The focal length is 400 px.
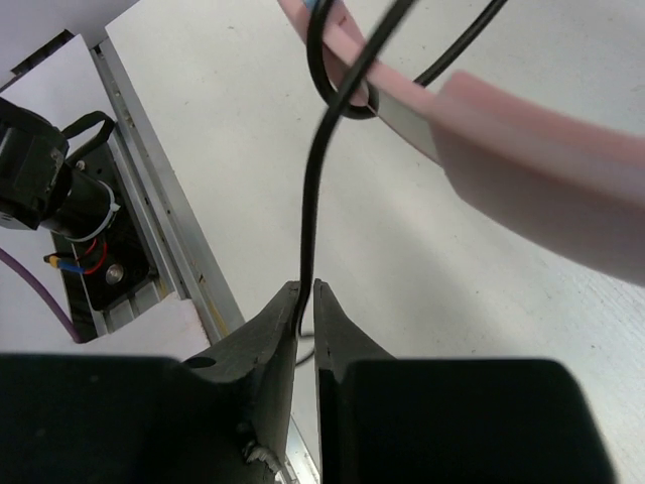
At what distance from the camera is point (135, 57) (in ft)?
1.58

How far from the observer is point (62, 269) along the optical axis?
400mm

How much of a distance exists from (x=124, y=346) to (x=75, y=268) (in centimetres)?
8.6

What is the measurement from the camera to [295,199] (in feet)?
1.14

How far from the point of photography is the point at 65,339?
375mm

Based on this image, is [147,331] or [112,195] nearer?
[147,331]

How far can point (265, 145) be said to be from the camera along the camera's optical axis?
1.240 ft

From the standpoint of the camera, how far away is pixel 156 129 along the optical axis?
16.94 inches

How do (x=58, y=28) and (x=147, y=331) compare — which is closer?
(x=147, y=331)

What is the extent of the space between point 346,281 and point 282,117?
17.9 cm

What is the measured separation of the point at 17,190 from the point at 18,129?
4.4 centimetres

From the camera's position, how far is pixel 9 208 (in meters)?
0.29

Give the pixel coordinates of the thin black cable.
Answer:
[310,192]

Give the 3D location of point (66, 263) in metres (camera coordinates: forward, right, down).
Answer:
(0.370, -0.243, 0.015)

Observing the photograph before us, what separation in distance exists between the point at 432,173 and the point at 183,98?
0.29m

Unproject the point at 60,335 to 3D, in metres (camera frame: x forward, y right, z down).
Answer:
(0.378, -0.254, 0.085)

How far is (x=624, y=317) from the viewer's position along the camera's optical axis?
249 mm

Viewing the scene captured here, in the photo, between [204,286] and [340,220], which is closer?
[340,220]
